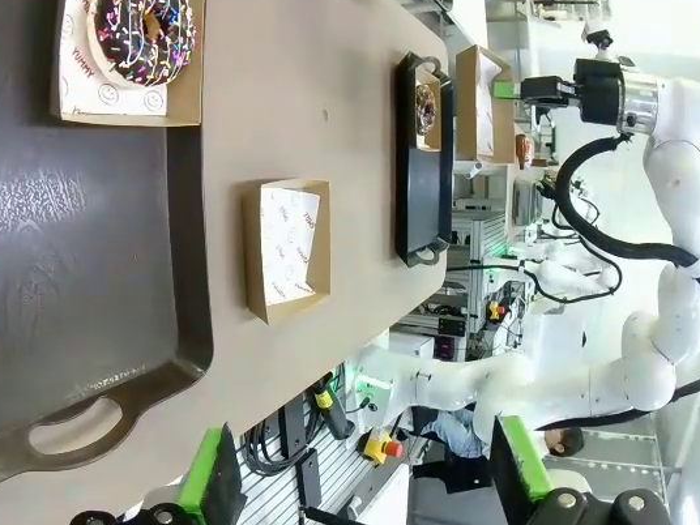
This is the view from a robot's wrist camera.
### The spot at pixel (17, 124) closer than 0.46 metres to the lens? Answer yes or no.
Yes

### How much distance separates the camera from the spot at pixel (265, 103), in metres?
0.480 metres, roughly.

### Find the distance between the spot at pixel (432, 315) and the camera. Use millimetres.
The camera is 2612 millimetres from the spot at pixel (432, 315).

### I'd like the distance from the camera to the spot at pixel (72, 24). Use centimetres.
It's 25.0 centimetres away.

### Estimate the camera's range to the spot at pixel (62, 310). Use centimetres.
Roughly 29.1 centimetres.

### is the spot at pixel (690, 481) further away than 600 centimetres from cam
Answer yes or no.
No

